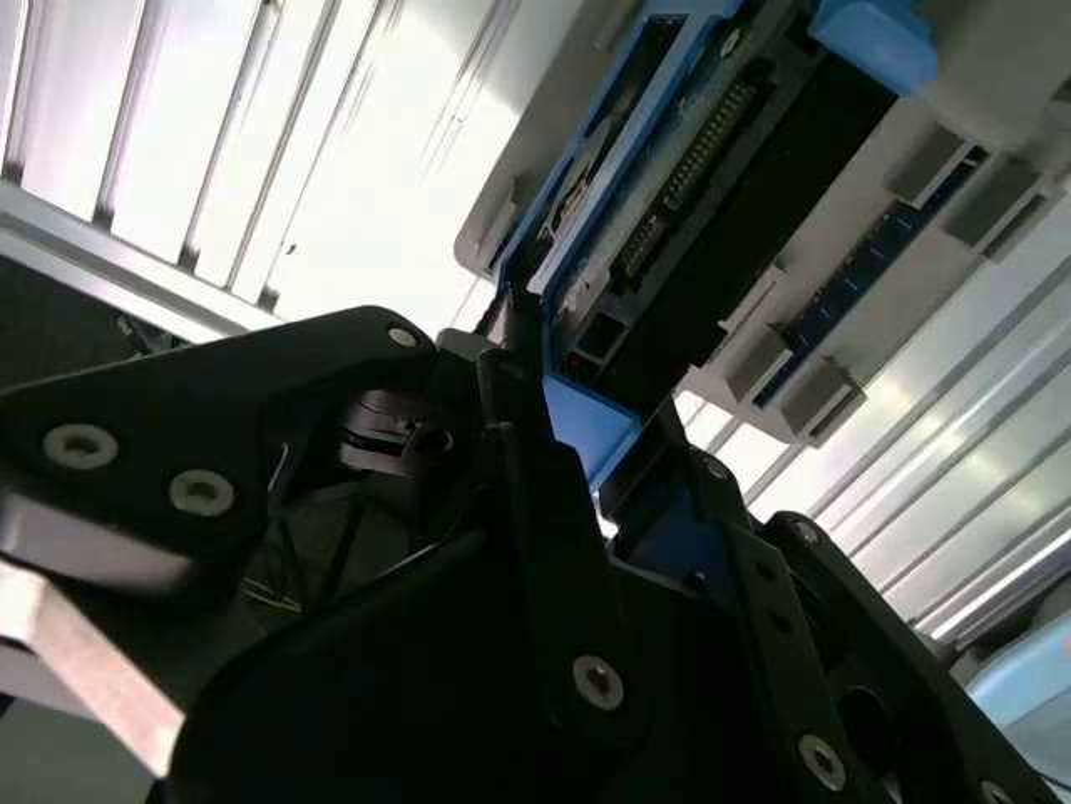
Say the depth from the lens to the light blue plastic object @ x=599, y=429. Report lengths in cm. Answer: 12.3 centimeters
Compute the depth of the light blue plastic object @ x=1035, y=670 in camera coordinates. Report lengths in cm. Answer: 39.3 centimeters
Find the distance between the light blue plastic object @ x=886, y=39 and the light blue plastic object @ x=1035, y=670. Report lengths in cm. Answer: 44.6 centimeters
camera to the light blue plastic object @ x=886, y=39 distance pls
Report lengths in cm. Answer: 9.2 centimeters
